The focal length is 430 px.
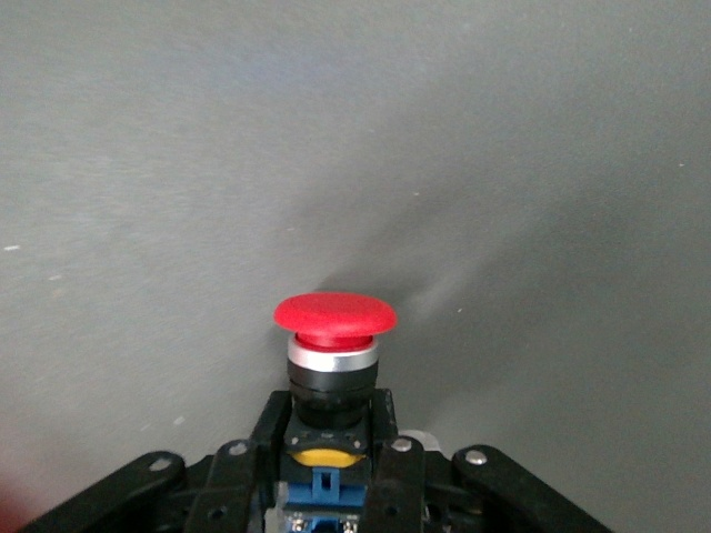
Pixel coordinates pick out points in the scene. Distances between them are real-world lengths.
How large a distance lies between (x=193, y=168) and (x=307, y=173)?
0.040 meters

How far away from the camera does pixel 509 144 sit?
15.9cm

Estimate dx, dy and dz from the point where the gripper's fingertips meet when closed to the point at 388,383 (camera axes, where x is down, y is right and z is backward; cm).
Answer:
(-1.7, 2.2, -0.8)

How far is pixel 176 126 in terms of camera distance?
14.8 centimetres

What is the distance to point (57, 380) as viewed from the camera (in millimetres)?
160

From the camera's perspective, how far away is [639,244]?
0.560 ft

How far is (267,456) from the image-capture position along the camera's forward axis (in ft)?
0.404

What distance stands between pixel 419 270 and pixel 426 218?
0.065ft

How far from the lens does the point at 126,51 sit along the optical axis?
0.142 m

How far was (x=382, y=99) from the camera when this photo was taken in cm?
15.2

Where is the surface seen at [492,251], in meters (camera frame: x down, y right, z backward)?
(-0.008, 0.052, -0.166)

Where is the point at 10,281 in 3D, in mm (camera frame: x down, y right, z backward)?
(4, -124, -152)

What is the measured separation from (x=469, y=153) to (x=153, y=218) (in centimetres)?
11.6

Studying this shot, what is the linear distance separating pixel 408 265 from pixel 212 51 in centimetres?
10.1

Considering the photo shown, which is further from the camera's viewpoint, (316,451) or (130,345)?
(130,345)

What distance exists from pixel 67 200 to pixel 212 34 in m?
0.076

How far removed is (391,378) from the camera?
0.172 meters

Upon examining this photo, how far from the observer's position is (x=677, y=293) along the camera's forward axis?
0.577 ft

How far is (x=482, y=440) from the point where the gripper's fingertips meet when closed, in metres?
0.065

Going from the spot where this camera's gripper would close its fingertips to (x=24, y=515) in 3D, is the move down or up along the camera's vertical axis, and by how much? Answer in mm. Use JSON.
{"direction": "down", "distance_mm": 34}

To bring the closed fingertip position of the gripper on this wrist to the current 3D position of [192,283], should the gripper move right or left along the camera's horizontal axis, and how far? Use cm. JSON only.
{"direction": "left", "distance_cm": 5.1}

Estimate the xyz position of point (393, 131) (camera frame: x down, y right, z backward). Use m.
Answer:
(-0.050, 0.013, -0.154)

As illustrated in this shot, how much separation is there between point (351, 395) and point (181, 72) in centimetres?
12.1

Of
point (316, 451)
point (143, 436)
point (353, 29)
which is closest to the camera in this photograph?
point (316, 451)

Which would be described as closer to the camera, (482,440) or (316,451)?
(316,451)

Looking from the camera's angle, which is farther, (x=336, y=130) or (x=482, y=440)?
(x=482, y=440)

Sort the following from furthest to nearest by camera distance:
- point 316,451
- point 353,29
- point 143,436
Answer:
1. point 143,436
2. point 353,29
3. point 316,451
